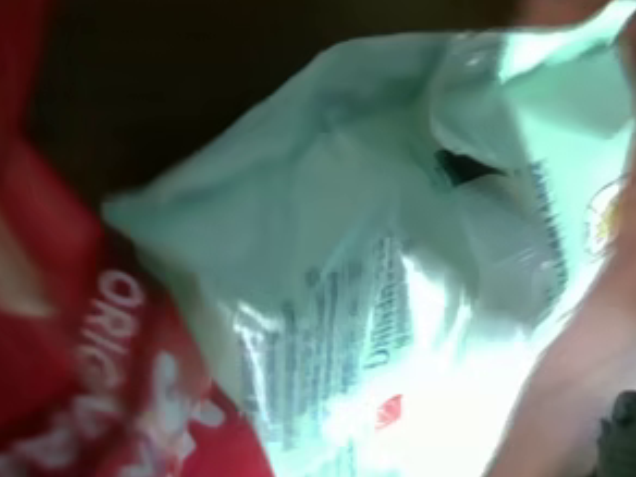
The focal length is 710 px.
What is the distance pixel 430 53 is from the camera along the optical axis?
4.63 inches

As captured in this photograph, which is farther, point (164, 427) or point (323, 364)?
point (323, 364)

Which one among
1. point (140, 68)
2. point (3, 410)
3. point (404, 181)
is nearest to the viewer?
point (3, 410)

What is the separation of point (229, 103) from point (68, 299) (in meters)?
0.039

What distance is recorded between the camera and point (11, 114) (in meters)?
0.076

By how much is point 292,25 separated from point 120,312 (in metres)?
0.048

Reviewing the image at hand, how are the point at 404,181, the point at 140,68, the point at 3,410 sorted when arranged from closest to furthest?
the point at 3,410 → the point at 140,68 → the point at 404,181

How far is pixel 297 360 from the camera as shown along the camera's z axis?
10.1 centimetres

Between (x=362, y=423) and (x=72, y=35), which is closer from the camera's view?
(x=72, y=35)

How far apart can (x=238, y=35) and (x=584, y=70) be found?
0.248 feet

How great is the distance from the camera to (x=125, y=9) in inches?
3.25

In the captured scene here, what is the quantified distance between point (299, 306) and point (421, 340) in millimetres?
28

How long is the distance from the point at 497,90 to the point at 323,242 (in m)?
0.047

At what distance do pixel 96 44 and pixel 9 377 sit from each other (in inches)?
1.52

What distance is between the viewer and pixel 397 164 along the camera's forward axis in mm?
113

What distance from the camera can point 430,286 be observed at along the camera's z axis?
0.115 meters

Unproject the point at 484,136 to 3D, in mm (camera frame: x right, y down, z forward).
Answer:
(29, -18, 121)

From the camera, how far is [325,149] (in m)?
0.108

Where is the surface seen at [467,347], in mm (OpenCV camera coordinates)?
(27, 19, 125)

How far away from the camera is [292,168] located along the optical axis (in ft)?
0.344

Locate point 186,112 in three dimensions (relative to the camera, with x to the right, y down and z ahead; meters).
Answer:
(-0.017, -0.017, 0.095)

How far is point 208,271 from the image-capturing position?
0.092 meters
